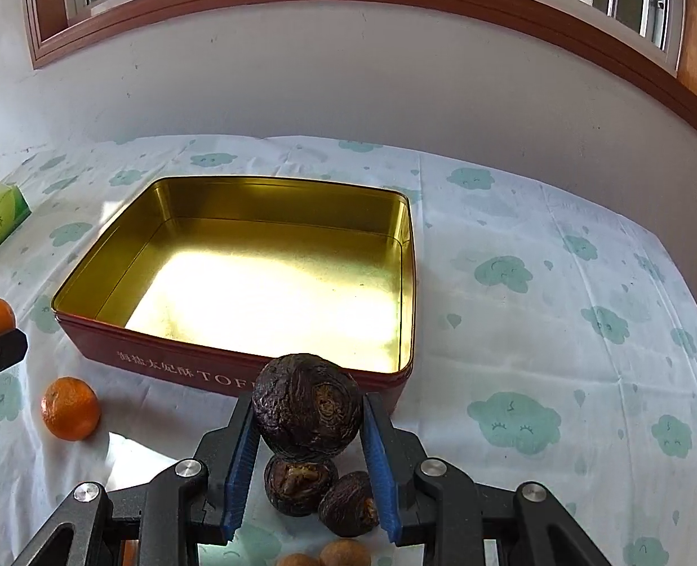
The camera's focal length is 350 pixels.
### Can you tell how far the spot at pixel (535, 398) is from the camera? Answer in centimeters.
Approximately 20.8 centimetres.

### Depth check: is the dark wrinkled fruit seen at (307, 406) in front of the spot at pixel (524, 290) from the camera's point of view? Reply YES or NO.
YES.

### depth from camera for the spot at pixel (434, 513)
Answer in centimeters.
Approximately 6.3 centimetres.

